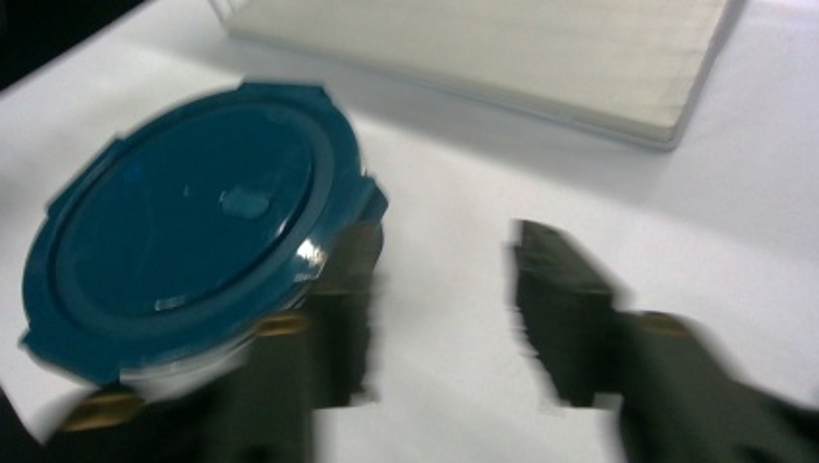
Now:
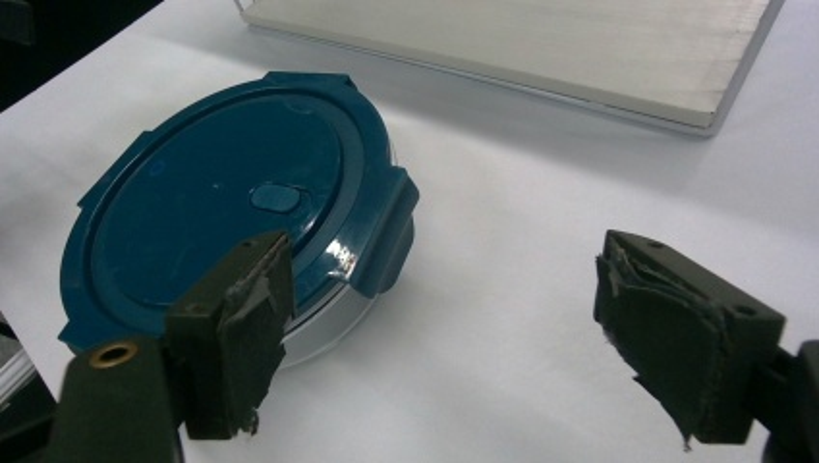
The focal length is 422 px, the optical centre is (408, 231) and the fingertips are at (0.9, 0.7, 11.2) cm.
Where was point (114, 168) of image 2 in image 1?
[85, 172]
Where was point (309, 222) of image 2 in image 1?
[277, 228]
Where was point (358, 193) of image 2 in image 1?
[327, 201]
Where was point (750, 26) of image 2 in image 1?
[705, 46]
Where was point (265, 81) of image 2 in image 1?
[240, 92]
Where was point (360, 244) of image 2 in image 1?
[326, 250]
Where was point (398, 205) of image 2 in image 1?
[367, 212]
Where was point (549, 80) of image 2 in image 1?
[521, 93]
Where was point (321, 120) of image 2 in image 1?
[294, 130]
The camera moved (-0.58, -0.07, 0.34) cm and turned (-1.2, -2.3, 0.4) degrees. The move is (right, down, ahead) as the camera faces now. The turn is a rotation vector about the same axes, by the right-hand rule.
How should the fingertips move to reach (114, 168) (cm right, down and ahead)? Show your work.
In image 1: (85, 172)
Lens distortion: small
Corrected for the turn = (85, 172) rotated by (1.2, 2.3, -0.4) degrees = (110, 167)
Disparity in x = 110 − 114 = -4 px, too small to triangulate
Depth by eye ≈ 20.0 cm
Right of the camera ≈ -14.1 cm
Down from the camera ≈ -3.0 cm
From the fingertips = (right, down, depth) − fingertips = (-14.1, -3.0, 20.0) − (0.9, 0.7, 11.2) = (-15.0, -3.7, 8.8) cm
Would closing now pinch that exact spot? no
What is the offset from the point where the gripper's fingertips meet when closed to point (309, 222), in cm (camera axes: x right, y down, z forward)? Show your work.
In image 1: (277, 228)
Lens distortion: small
Corrected for the turn = (277, 228) rotated by (1.2, 2.3, -0.4) degrees = (295, 220)
Disparity in x = 295 − 309 = -14 px
Pixels from centre = 295 − 408 = -113 px
Depth = (focal length × move right − pixels from centre × move ahead) / disparity = (422 × (-0.58) − (-113) × 0.34) / (-14) = (-244.76 − (-38.42)) / (-14) = -206.34 / (-14) = 14.7 cm
Right of the camera = (x − centre x) × depth / focal length = (309 − 408) × 14.7 / 422 = -3.4 cm
Down from the camera = (y − centre y) × depth / focal length = (222 − 231) × 14.7 / 422 = -0.3 cm
From the fingertips = (right, down, depth) − fingertips = (-3.4, -0.3, 14.7) − (0.9, 0.7, 11.2) = (-4.3, -1.0, 3.5) cm
Would closing now pinch that exact spot? no
